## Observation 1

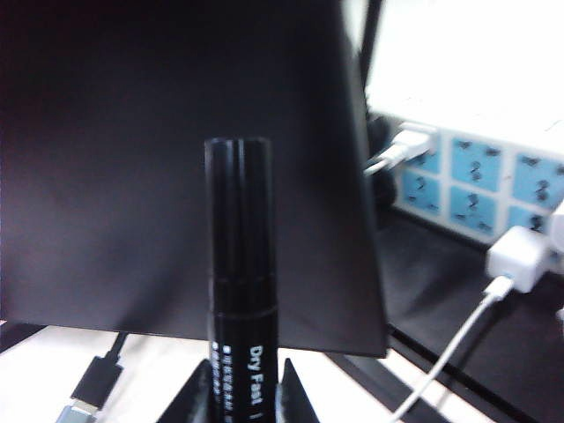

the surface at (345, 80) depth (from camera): 11.2 centimetres
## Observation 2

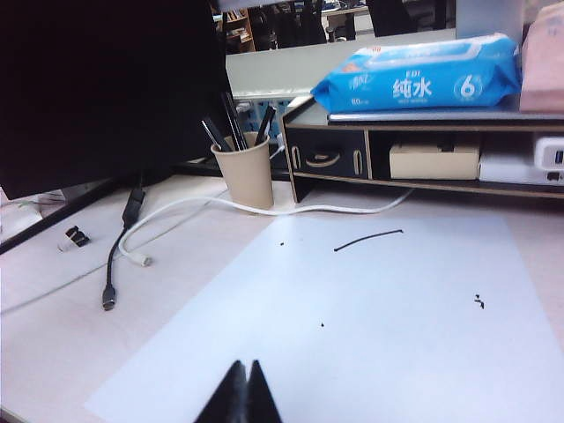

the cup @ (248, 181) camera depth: 50.6 centimetres
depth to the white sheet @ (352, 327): 32.8 centimetres
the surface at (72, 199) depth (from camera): 66.5 centimetres
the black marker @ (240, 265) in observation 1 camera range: 8.3 centimetres
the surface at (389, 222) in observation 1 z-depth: 33.9 centimetres
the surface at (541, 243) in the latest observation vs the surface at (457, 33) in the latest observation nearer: the surface at (541, 243) in the latest observation
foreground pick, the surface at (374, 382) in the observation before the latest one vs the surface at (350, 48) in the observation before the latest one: the surface at (350, 48) in the observation before the latest one
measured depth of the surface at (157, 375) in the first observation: 26.5 centimetres
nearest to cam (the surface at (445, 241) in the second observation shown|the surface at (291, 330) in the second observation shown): the surface at (291, 330) in the second observation shown
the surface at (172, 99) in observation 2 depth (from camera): 56.7 centimetres
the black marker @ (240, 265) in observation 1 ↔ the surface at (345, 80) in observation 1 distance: 6.2 centimetres
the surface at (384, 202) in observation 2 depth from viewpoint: 50.0 centimetres
